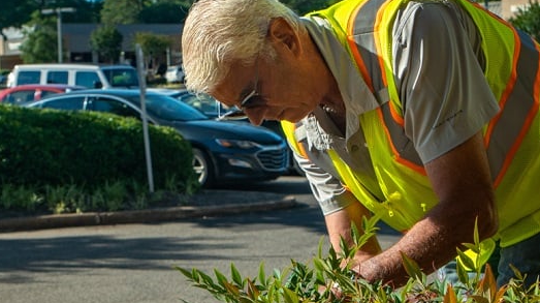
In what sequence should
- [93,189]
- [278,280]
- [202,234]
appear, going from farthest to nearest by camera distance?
[93,189], [202,234], [278,280]

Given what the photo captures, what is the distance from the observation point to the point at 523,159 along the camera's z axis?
8.18ft

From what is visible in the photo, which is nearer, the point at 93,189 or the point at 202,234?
the point at 202,234

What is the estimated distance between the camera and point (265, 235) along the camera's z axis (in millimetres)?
10128

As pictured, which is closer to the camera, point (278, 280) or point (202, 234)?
point (278, 280)

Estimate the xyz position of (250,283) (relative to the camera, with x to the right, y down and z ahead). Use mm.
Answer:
(-38, 256, 1963)

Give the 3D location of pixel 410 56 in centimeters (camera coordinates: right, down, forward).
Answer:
(30, -20, 222)

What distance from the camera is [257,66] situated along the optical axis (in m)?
2.30

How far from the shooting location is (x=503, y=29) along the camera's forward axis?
2.48m

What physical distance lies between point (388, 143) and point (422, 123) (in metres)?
0.20

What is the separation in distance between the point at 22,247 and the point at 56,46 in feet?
200

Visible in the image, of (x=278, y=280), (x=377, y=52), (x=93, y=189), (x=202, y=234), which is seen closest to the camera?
(x=278, y=280)

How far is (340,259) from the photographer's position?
205 centimetres

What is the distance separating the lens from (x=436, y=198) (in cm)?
249

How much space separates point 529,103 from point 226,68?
0.74 meters

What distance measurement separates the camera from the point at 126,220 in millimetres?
11419

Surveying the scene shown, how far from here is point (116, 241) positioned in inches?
396

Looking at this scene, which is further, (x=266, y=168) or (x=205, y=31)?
(x=266, y=168)

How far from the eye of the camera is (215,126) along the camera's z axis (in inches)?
567

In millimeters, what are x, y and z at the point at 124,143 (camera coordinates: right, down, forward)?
(-1834, -103, 12793)

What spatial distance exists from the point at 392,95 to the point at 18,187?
407 inches

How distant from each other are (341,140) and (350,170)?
0.36 feet

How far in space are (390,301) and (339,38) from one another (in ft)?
2.41
